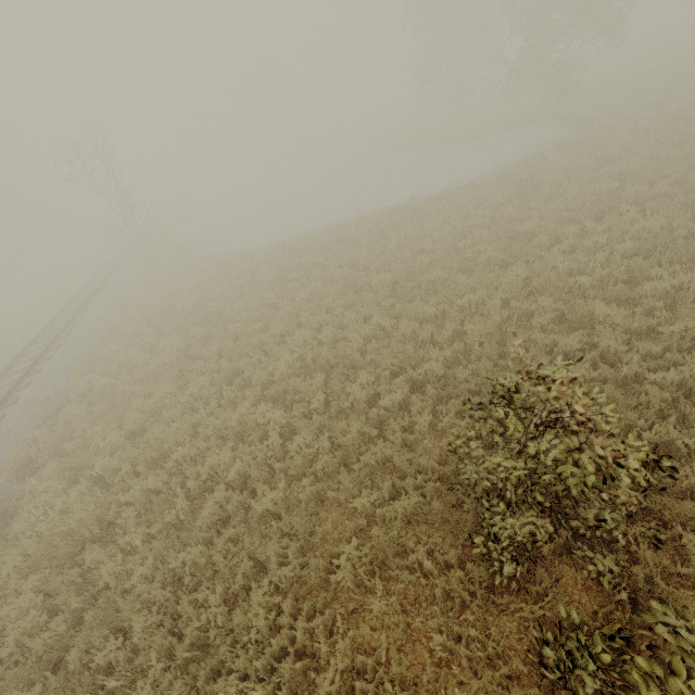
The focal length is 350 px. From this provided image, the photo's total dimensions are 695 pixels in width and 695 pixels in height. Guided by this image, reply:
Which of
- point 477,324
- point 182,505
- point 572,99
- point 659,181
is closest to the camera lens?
point 182,505

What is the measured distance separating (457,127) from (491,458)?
34.5 meters

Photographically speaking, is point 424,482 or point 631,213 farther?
point 631,213

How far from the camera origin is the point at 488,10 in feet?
106

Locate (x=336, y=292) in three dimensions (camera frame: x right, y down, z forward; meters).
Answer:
(-0.38, -1.82, 11.55)

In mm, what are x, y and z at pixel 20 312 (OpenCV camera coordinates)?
(-22509, -2426, 23891)

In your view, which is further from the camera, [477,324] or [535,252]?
[535,252]

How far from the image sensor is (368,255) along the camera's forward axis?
44.2 ft

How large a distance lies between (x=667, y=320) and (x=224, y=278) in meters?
15.6

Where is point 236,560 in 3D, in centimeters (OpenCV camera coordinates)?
(-166, 319, 519)

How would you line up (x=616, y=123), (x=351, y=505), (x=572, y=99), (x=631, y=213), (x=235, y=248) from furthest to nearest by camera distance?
(x=572, y=99) > (x=235, y=248) > (x=616, y=123) > (x=631, y=213) > (x=351, y=505)

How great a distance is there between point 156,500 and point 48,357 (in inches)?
478

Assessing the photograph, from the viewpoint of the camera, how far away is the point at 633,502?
4.29 meters

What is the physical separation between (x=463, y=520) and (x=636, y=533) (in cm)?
196

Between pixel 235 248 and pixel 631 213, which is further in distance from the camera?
pixel 235 248

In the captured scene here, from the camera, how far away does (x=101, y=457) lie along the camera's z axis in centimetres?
864

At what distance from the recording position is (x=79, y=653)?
4.95m

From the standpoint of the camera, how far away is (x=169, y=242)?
28953 millimetres

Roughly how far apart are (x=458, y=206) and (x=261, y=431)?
12.9 metres

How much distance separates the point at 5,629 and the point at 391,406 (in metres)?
7.88

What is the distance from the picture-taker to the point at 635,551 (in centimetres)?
424

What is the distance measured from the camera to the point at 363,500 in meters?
5.38
